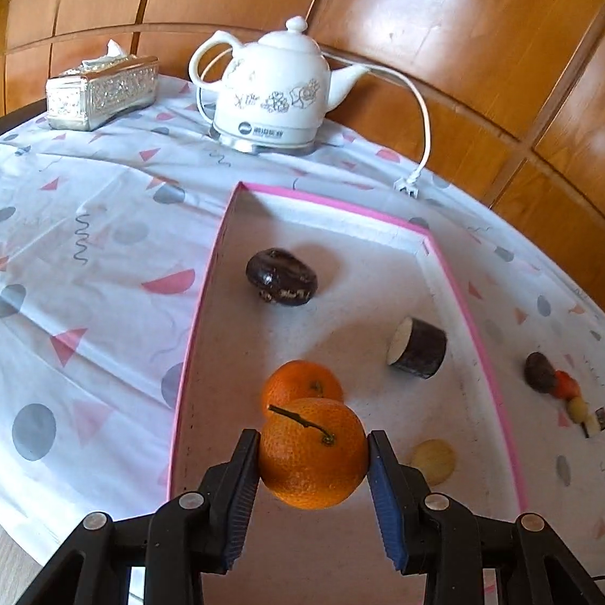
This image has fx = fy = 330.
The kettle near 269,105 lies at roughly 30.7 centimetres from the camera.
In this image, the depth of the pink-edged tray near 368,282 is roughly 25.8 centimetres.
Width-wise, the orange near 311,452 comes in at 3.5 centimetres.
